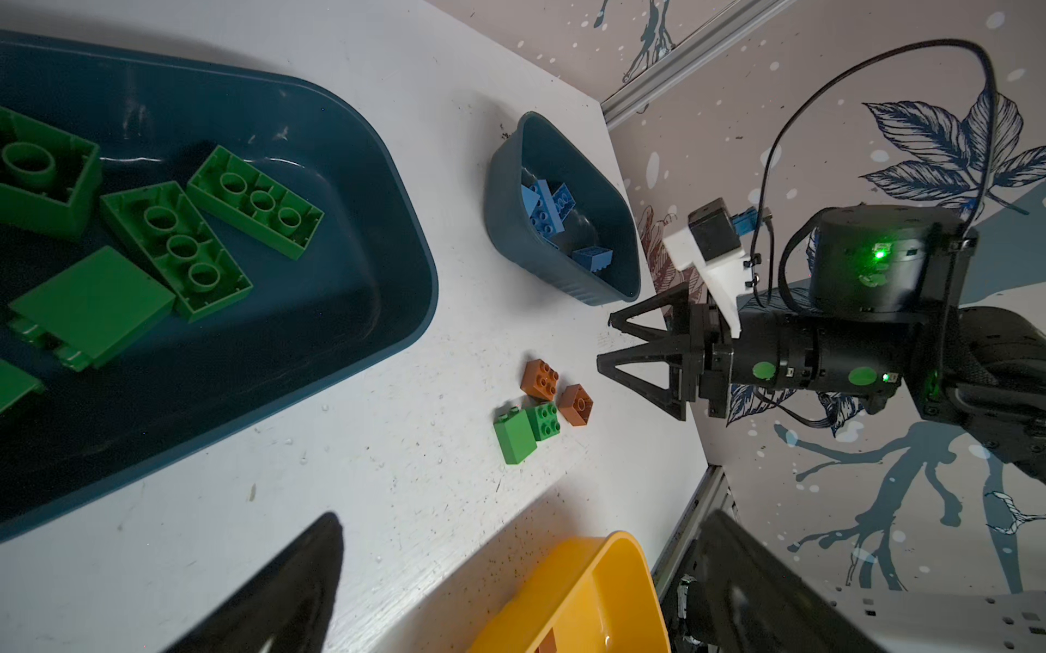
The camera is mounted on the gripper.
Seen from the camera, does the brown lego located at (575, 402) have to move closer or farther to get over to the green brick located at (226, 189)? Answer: closer
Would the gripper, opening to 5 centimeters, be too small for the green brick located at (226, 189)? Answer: no
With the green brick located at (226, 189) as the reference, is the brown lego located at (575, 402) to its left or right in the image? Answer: right
